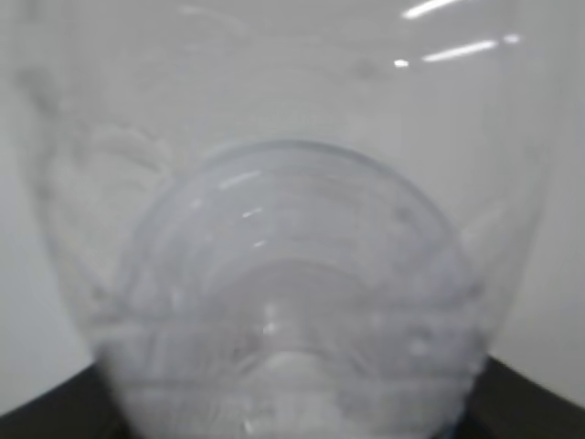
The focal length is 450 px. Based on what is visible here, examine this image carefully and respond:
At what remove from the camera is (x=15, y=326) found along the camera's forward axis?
316 millimetres

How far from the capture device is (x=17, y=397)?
0.279 metres

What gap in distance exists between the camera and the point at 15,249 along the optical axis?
0.366 meters

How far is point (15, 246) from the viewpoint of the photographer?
0.368 m

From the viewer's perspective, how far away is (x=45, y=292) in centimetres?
34.5

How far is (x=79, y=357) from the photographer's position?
314 millimetres

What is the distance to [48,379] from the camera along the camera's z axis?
29.5cm

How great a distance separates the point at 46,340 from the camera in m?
0.315

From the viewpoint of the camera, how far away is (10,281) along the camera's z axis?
0.342 metres
